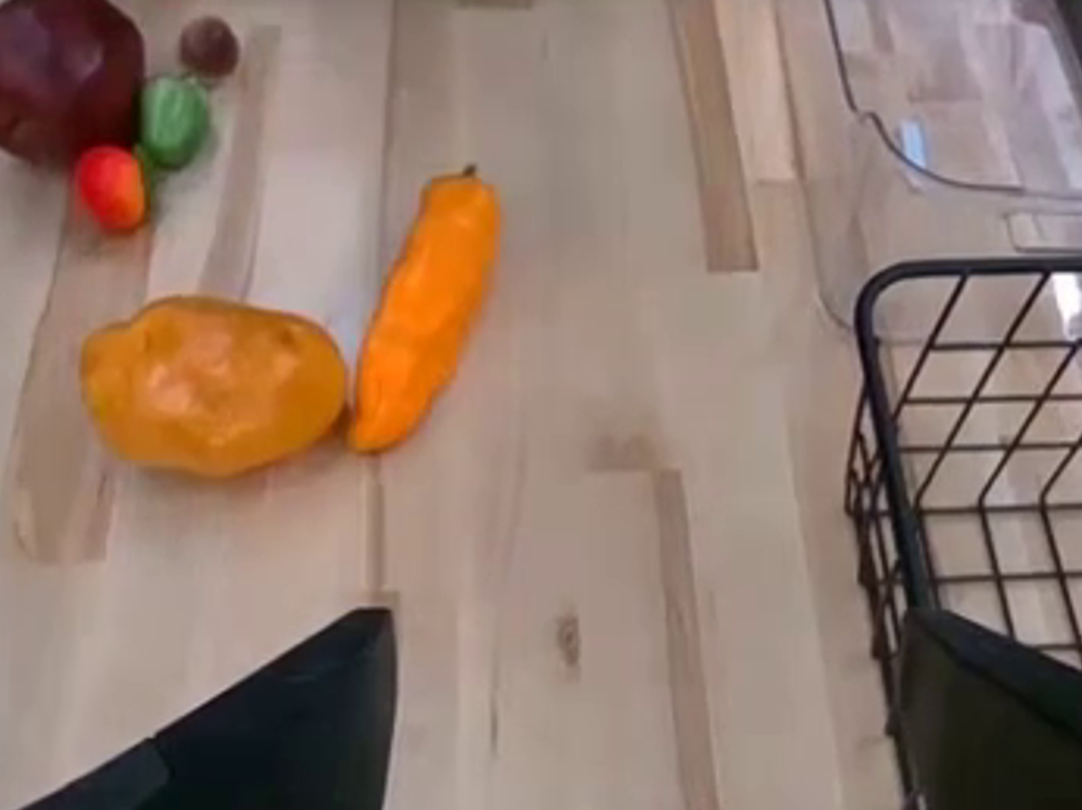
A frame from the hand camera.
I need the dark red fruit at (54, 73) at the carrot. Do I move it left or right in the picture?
Right
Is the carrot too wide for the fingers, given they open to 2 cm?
Yes
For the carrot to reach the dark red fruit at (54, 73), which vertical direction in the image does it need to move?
Up
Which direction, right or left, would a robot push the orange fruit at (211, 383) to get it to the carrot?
Right
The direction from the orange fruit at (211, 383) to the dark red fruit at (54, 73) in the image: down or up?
Up
